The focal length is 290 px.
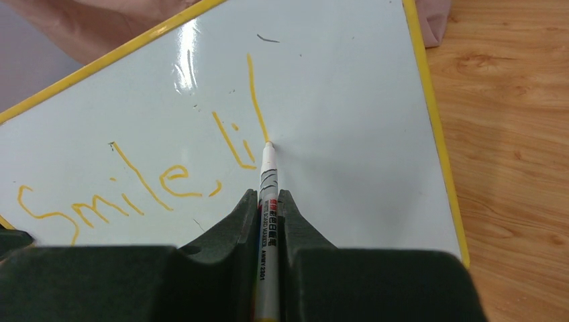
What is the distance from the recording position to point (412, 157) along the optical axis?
0.574 ft

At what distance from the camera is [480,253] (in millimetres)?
270

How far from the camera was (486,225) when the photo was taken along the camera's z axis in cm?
27.6

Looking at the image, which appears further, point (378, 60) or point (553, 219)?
point (553, 219)

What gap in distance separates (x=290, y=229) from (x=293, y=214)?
1.5cm

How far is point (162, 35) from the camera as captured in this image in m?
0.162

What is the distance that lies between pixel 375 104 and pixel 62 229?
0.269 m

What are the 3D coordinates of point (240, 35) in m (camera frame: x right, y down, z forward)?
(-0.023, -0.068, 0.158)

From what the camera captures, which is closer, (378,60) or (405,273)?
(405,273)

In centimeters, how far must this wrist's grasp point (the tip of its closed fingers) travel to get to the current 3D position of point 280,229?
4.5

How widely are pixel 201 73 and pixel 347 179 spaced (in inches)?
4.43

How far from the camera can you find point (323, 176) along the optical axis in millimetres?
191

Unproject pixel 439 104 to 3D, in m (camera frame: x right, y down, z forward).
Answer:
(0.185, -0.065, 0.336)

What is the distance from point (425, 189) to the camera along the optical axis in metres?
0.183

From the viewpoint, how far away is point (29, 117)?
0.195 metres

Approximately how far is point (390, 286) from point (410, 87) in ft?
0.484

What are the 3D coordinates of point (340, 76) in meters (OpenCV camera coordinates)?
(0.033, -0.046, 0.160)

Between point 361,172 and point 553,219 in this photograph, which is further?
point 553,219

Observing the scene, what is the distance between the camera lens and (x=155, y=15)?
32.4 centimetres

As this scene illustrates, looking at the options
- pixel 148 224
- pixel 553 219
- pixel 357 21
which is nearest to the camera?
pixel 357 21

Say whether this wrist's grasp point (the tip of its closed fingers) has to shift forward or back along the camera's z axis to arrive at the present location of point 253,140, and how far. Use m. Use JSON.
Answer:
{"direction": "forward", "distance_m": 0.037}

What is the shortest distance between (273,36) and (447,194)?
5.67 inches

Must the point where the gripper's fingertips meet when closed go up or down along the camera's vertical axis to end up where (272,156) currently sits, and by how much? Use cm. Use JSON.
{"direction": "up", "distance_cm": 2.1}

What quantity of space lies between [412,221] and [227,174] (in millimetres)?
131

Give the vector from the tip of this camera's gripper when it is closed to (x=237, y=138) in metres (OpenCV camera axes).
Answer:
(-0.023, -0.033, 0.039)

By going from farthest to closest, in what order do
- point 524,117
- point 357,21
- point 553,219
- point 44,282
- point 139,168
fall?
point 524,117 → point 553,219 → point 139,168 → point 357,21 → point 44,282

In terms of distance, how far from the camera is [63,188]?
22.2cm
